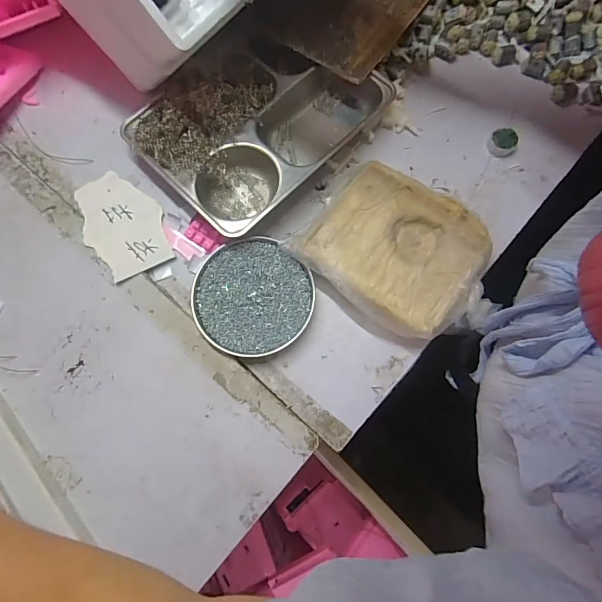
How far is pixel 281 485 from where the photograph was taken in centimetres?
40.1

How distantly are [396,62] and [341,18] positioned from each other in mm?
90

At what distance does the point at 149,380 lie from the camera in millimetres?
430

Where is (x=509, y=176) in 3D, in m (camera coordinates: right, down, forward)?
(0.263, -0.157, 0.492)

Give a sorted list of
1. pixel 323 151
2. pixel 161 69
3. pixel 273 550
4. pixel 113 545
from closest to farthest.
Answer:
pixel 113 545 < pixel 161 69 < pixel 323 151 < pixel 273 550

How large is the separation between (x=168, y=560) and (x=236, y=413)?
0.491ft

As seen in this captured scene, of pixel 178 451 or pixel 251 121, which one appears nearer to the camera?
pixel 178 451

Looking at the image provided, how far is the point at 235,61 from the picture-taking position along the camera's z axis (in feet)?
1.650

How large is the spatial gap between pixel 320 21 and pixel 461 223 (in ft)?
1.060

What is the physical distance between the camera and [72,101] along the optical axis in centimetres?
53.6

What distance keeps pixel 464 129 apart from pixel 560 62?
161mm

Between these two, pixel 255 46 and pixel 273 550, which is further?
pixel 273 550

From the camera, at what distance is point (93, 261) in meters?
0.464

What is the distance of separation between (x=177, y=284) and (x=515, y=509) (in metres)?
0.389

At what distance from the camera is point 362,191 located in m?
0.461

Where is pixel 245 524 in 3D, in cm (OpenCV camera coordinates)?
(-5.6, 22.4, 39.1)

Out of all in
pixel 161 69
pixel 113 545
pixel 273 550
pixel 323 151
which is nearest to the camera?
pixel 113 545

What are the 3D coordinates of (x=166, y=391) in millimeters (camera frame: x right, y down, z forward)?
(-146, 99, 427)

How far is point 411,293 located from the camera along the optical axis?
43.0 centimetres

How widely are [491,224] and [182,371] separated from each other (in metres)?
0.404

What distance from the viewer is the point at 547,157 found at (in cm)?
49.3

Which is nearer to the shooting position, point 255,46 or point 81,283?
point 81,283

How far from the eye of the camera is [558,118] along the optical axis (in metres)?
0.503
